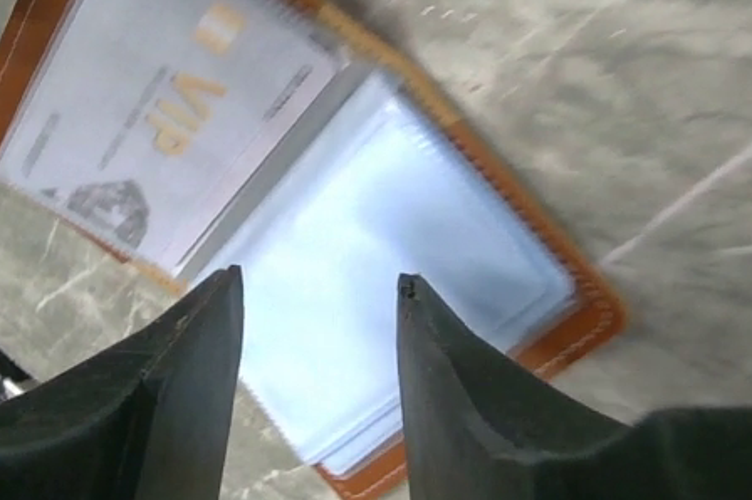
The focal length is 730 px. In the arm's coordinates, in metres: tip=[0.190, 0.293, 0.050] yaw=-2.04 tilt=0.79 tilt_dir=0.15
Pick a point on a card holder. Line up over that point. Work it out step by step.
Card holder: pixel (381, 118)
Spot straight below the gripper: (387, 243)
Error right in the picture: about -0.002 m
Error up in the picture: about 0.030 m
Picture right, in the arm's axes = (cos(yaw), sin(yaw)) = (cos(-2.04), sin(-2.04)) = (-0.452, -0.892)
Picture up, in the arm's axes = (-sin(yaw), cos(yaw)) = (0.892, -0.452)
Move = error right * picture right + error up * picture up = -0.002 * (-0.452, -0.892) + 0.030 * (0.892, -0.452) = (0.028, -0.012) m
Target = tip + move = (0.190, 0.293) + (0.028, -0.012) = (0.218, 0.281) m
Distance to move = sqrt(0.028^2 + (-0.012)^2) = 0.030 m
Lined up already (within 0.02 m)? 0.030 >= 0.02, so no
